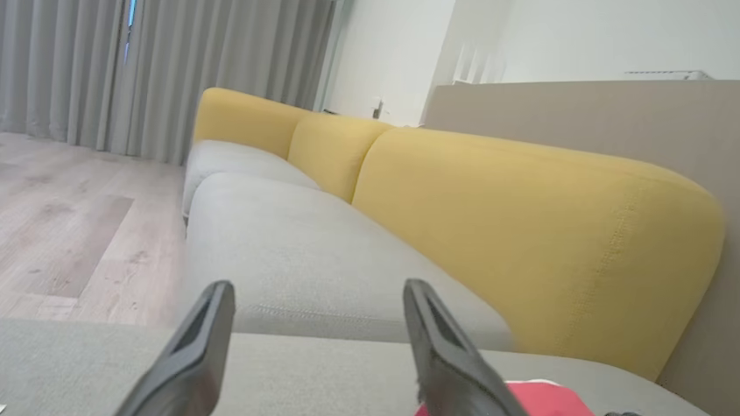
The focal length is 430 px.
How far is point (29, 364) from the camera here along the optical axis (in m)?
0.271

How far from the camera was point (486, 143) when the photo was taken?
3.887 feet

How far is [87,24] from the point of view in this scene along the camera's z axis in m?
2.924

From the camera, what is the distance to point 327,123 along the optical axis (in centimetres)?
221.0

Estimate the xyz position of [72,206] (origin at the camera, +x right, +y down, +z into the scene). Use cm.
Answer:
(-127.8, -1.7, 170.5)

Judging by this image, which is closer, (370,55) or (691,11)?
(691,11)

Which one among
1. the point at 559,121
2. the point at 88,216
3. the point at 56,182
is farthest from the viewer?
the point at 56,182

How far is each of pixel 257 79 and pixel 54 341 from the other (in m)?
3.410

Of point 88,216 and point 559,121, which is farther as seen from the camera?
point 88,216

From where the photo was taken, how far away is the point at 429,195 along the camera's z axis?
1260mm

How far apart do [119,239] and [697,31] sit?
194.3 cm

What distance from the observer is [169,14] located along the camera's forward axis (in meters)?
3.126

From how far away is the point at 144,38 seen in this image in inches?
121.51

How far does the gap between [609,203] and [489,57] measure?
4.701 ft

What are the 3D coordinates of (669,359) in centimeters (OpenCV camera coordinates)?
(60.6, 30.9, 89.9)

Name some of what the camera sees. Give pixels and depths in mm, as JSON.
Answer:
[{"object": "yellow backrest", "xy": [526, 224], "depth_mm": 912}]

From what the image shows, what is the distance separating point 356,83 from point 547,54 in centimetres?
130.3

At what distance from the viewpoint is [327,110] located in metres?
3.268
